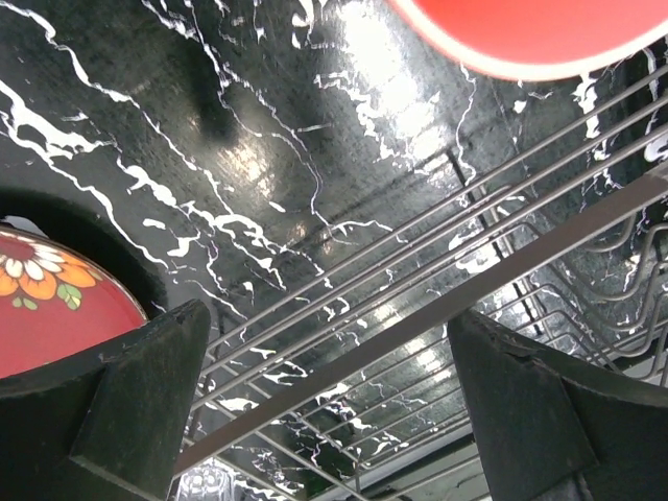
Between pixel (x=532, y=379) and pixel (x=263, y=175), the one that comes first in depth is pixel (x=532, y=379).
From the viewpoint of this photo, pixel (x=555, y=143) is 9.2 inches away.
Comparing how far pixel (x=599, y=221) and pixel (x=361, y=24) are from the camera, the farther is pixel (x=361, y=24).
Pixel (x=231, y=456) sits 14.4 inches from the camera.
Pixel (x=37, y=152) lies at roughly 7.7 inches from the camera.
